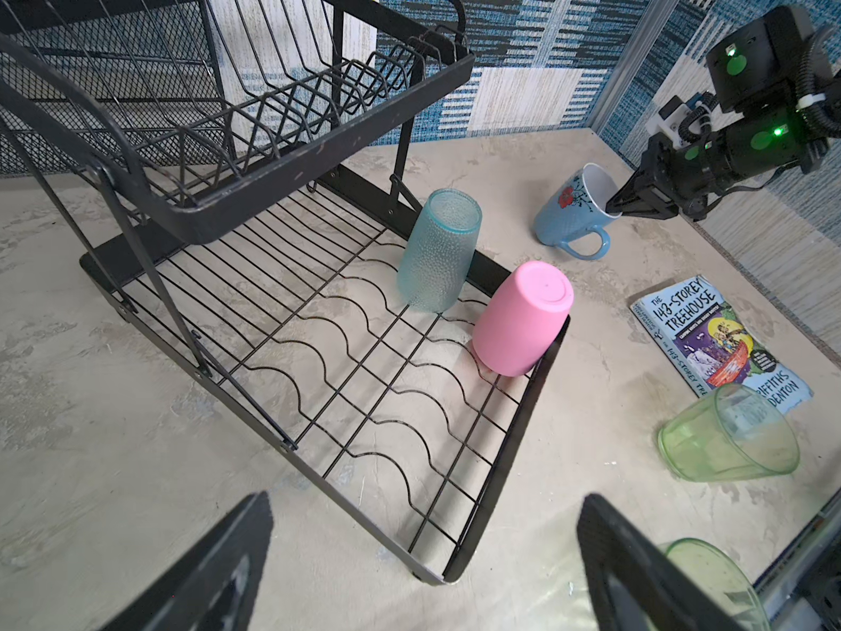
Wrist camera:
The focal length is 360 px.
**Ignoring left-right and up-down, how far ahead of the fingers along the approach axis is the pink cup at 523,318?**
233 millimetres

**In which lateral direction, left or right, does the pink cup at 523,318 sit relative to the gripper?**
right

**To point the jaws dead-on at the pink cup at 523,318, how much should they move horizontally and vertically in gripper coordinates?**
right: 91 millimetres, down: 69 millimetres

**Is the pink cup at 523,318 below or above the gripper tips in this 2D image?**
above

